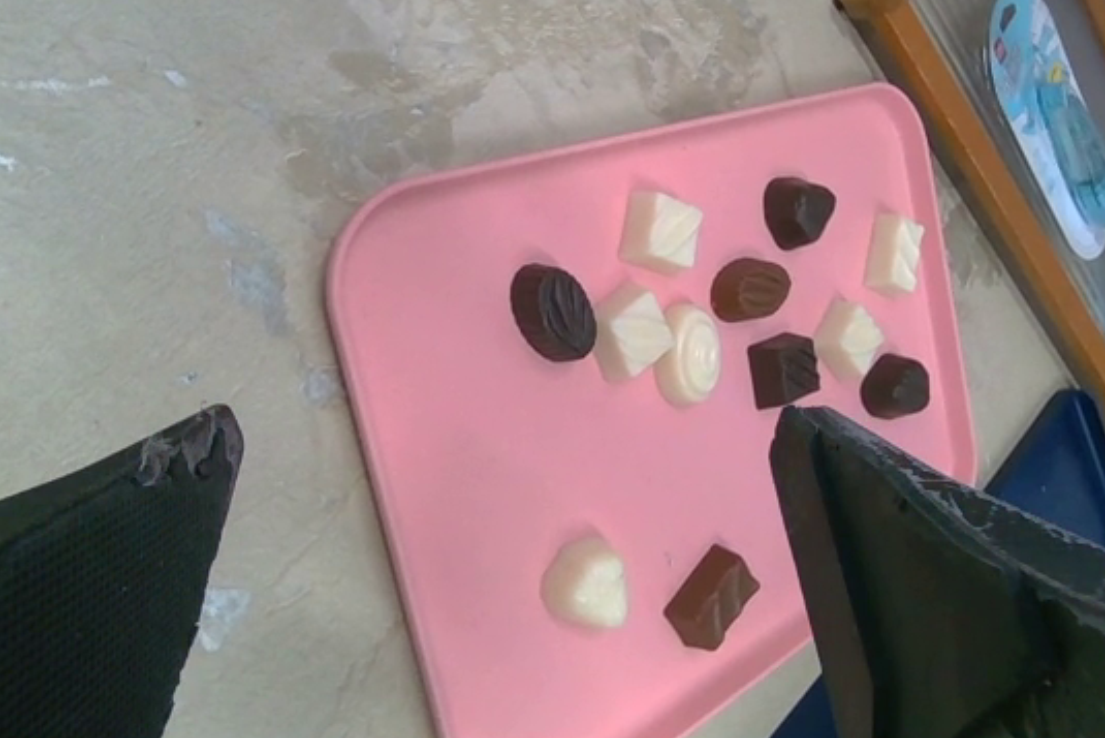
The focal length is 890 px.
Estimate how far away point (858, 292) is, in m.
0.409
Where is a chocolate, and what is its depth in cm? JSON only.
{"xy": [707, 604], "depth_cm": 33.2}
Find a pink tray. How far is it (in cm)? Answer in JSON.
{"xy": [523, 453], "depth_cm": 30.1}
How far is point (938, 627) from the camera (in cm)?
9.7
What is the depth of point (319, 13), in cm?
26.4
